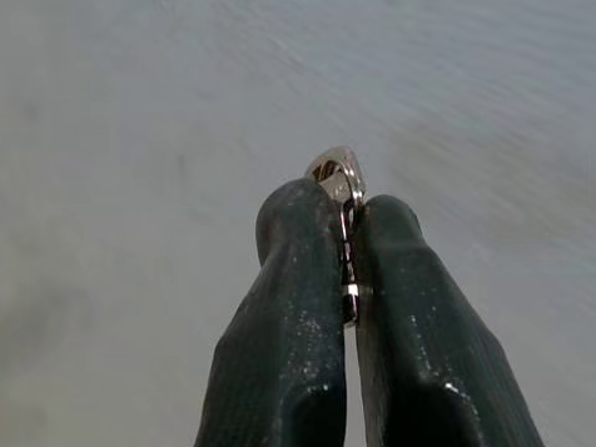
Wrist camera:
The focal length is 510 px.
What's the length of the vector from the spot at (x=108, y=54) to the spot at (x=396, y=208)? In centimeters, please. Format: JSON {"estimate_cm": 25.2}
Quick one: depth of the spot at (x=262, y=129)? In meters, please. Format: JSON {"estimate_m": 0.237}
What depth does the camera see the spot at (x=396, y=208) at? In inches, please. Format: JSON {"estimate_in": 3.6}
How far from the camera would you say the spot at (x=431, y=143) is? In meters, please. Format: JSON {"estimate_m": 0.192}
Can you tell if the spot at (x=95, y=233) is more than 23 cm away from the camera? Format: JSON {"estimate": true}
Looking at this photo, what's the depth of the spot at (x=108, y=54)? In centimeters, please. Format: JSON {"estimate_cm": 29.0}
